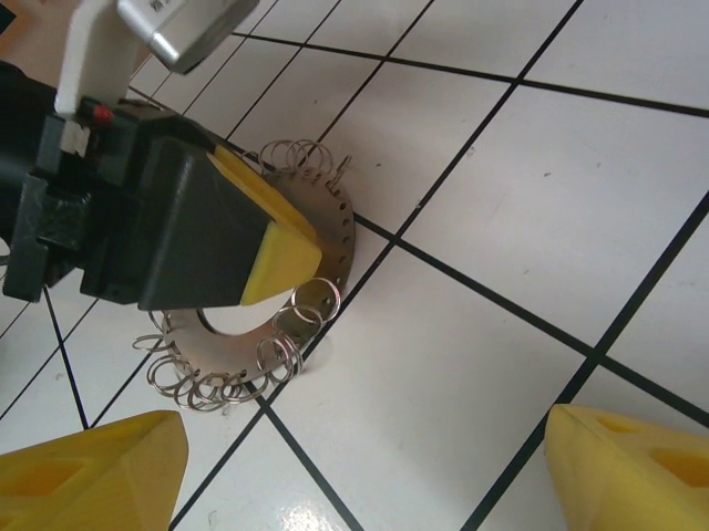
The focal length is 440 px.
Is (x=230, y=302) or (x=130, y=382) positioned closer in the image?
(x=230, y=302)

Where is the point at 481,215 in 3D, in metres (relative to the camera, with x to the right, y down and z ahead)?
(0.056, -0.024, 0.192)

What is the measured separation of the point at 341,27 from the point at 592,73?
0.663 ft

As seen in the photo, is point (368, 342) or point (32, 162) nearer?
point (32, 162)

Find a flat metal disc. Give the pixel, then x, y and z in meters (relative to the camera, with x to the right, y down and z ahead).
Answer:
(341, 238), at (-0.006, -0.016, 0.226)

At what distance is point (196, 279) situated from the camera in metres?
0.15

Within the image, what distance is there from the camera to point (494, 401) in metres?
0.15

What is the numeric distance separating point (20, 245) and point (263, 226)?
72mm

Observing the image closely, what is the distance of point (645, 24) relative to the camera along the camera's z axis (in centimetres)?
19.2

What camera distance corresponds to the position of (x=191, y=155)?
0.464ft

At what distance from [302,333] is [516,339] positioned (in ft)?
0.33

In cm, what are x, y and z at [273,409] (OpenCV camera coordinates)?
(-3.8, 6.5, 20.3)

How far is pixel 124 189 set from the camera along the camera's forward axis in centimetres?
14.2

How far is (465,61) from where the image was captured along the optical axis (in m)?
0.24

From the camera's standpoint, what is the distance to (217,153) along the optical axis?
19.1 centimetres

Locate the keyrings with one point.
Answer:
[290, 332]

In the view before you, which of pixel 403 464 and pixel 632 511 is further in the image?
pixel 403 464

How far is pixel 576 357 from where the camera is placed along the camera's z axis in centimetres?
14.7
